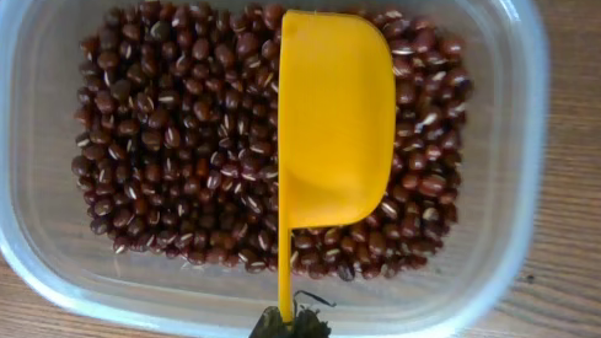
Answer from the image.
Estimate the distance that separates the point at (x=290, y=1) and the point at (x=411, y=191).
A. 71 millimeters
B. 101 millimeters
B. 101 millimeters
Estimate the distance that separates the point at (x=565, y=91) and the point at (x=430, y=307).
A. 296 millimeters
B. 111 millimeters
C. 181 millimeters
B. 111 millimeters
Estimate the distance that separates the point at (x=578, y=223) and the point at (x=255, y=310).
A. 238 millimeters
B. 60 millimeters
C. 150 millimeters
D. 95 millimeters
C. 150 millimeters
